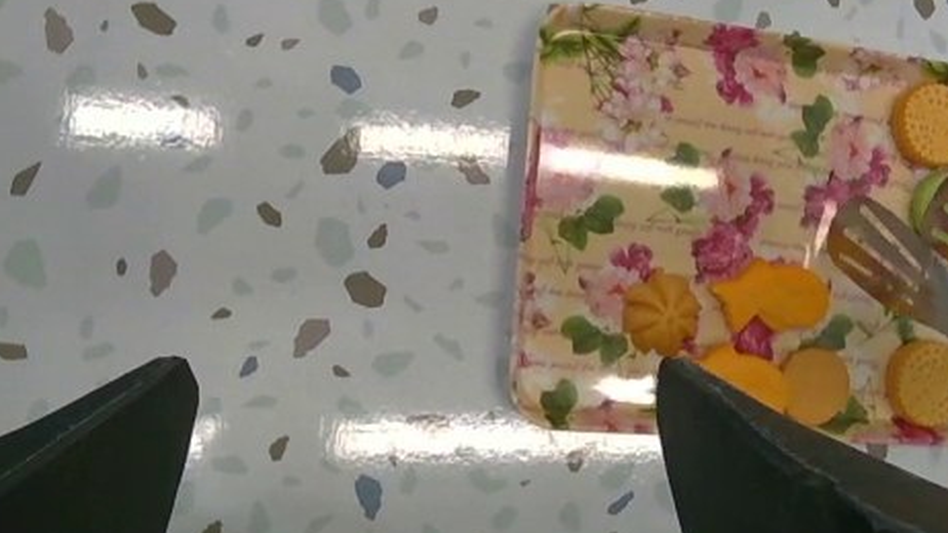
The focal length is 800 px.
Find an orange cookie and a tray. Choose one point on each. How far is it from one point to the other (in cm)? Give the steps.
Orange cookie: at (930, 119), depth ≈ 44.3 cm
Tray: at (702, 146), depth ≈ 42.3 cm
Gap across the image ≈ 13.6 cm
Depth gap = 44.3 − 42.3 = 2.0 cm
Total distance = √(gap across the image² + depth gap²) = √(13.6² + 2.0²) = 13.7 cm
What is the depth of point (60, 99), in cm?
36.0
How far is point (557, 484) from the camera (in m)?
0.404
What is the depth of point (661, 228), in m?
0.416
